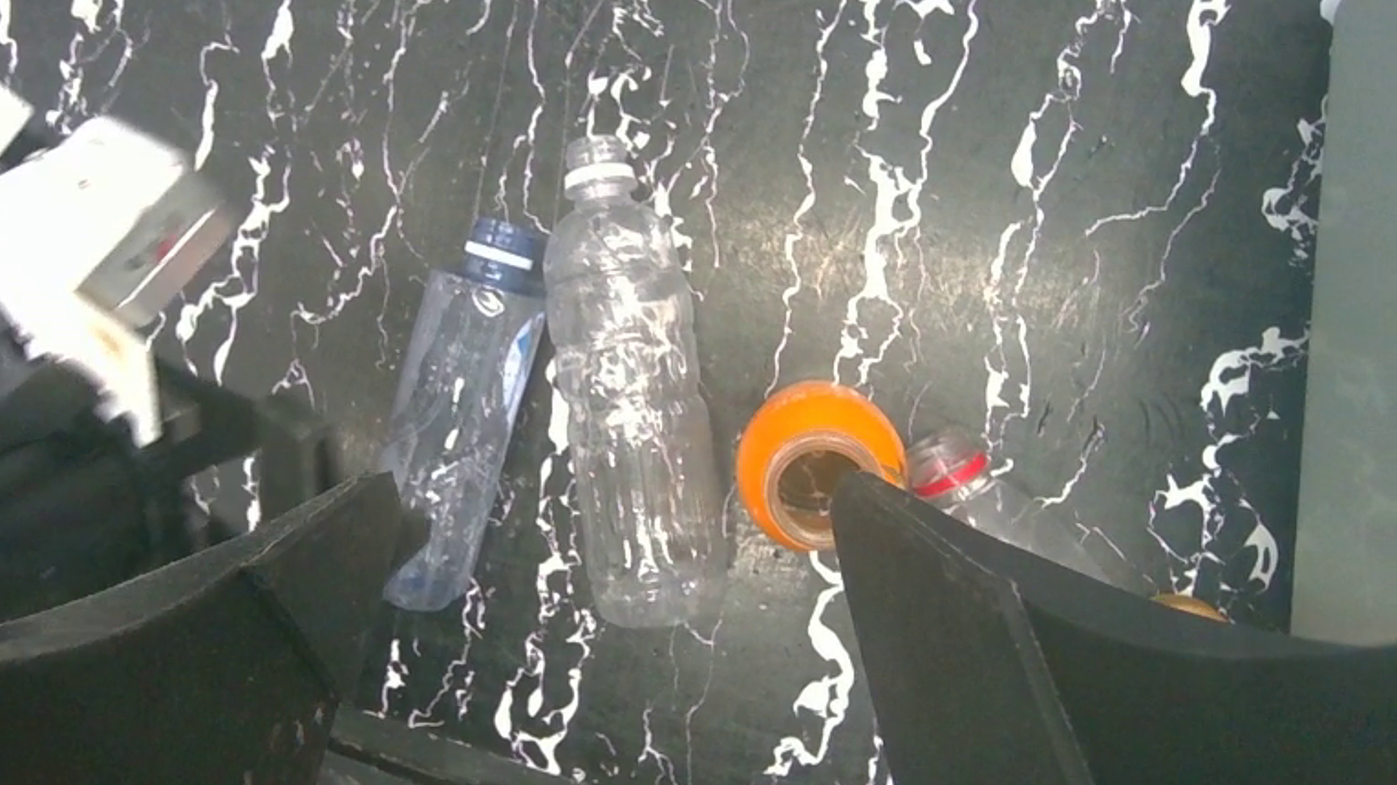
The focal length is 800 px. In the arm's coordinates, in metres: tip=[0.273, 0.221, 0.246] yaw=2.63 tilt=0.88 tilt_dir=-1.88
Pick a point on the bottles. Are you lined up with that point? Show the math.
Bottles: pixel (635, 418)
Going straight down, the gripper lands at: (730, 417)
Gap right in the picture: about -0.035 m
Gap up in the picture: about 0.002 m
Picture right, in the arm's axes = (cos(yaw), sin(yaw)) = (cos(2.63), sin(2.63)) = (-0.872, 0.490)
Picture up, in the arm's axes = (-sin(yaw), cos(yaw)) = (-0.490, -0.872)
Move = gap right * picture right + gap up * picture up = -0.035 * (-0.872, 0.490) + 0.002 * (-0.490, -0.872) = (0.030, -0.019) m
New position = tip + move = (0.273, 0.221) + (0.030, -0.019) = (0.303, 0.202) m
Distance to move = sqrt(0.030^2 + (-0.019)^2) = 0.036 m
Lined up (within 0.02 m)? 0.036 >= 0.02, so no
